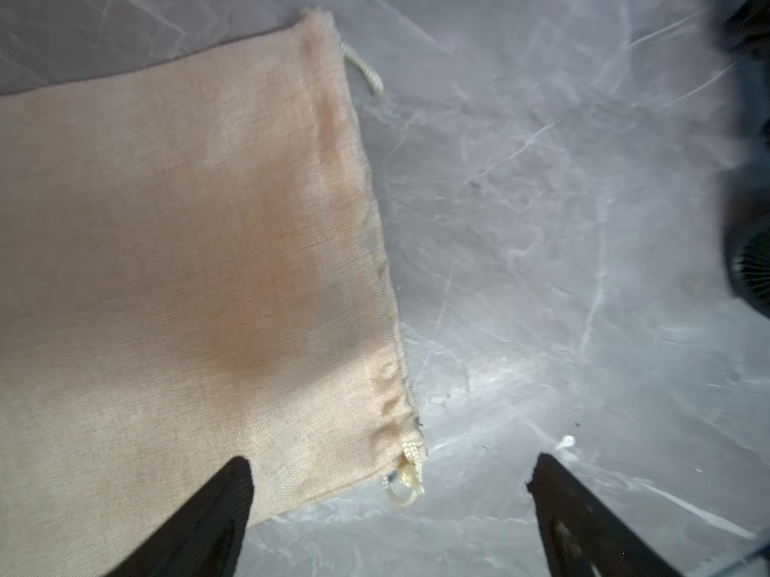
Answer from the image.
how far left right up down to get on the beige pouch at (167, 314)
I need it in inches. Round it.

4 to the left, 0 up

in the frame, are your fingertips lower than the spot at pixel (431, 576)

no

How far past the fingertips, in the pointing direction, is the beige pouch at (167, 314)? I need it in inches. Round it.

3

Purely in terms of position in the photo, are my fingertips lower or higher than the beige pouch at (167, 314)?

lower

